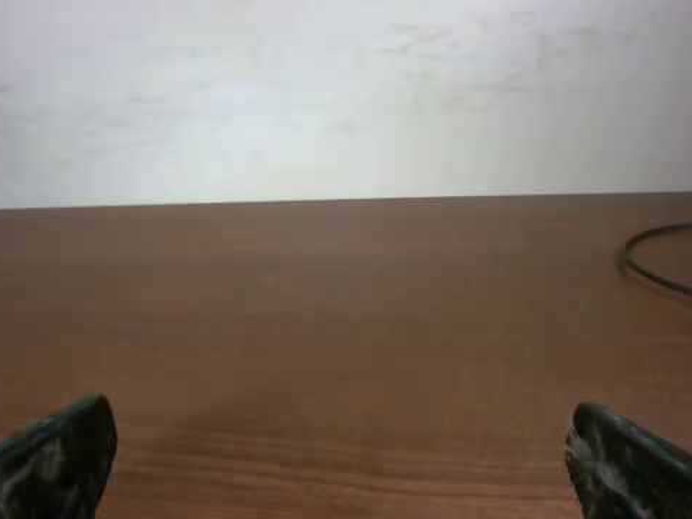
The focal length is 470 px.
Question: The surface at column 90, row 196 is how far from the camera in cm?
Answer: It's roughly 68.6 centimetres from the lens.

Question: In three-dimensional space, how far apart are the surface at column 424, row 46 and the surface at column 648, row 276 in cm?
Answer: I get 33.8 centimetres.

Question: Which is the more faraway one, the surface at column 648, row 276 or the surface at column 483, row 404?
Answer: I think the surface at column 648, row 276.

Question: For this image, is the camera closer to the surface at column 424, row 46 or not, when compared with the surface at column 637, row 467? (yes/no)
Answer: No

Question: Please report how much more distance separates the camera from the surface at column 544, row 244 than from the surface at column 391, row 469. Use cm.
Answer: Estimated 21.6 centimetres.

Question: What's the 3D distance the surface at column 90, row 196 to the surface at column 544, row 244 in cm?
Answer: Straight line: 62.3 centimetres.

